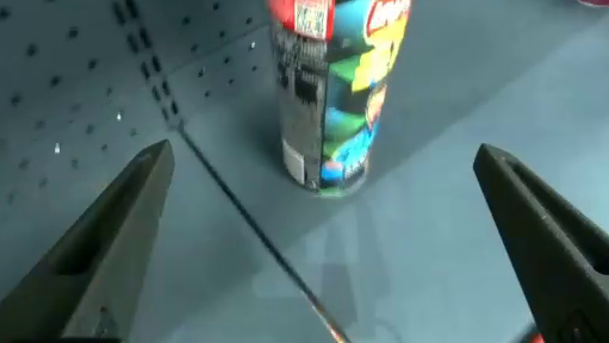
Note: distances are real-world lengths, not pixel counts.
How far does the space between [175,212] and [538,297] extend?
24.8cm

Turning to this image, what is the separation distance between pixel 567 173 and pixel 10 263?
0.414 metres

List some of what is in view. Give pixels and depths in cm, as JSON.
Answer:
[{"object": "can", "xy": [333, 72], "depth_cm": 19.0}]

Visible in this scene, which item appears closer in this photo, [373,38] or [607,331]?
[607,331]

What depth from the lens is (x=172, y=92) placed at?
1.011ft

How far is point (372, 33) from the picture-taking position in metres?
0.174

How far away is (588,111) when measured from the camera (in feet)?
1.083

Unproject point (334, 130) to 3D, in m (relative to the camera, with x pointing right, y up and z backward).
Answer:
(0.017, 0.023, -0.225)

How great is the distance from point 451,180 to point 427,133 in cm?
4.6

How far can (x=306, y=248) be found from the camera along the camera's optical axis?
0.887 ft

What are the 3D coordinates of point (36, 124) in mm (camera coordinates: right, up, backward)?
(-181, 32, -258)

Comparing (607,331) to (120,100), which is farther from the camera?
(120,100)

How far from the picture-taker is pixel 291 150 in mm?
264

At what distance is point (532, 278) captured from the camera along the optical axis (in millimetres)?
94

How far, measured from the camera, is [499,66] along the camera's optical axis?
0.362 meters

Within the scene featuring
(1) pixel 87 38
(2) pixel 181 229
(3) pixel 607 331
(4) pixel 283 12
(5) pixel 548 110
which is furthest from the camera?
(5) pixel 548 110

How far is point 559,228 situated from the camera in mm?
88

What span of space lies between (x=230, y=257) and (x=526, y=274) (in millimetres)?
204
